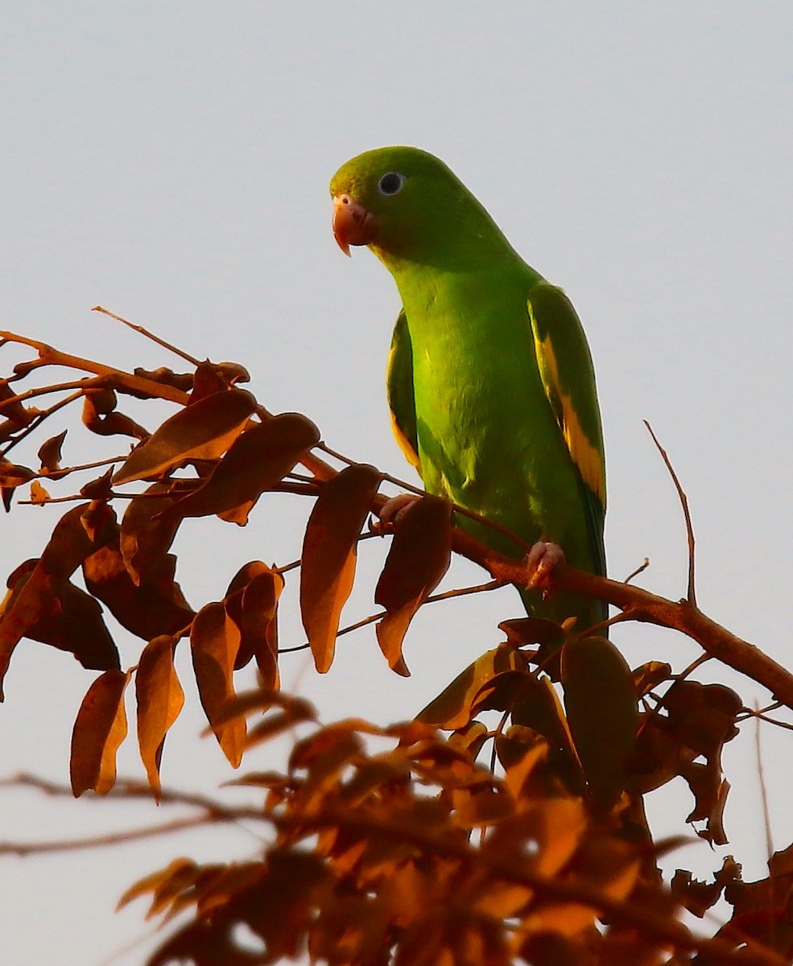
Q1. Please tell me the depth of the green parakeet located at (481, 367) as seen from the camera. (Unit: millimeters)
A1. roughly 577 millimeters

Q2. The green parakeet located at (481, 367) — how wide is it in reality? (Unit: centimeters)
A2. roughly 6.2 centimeters

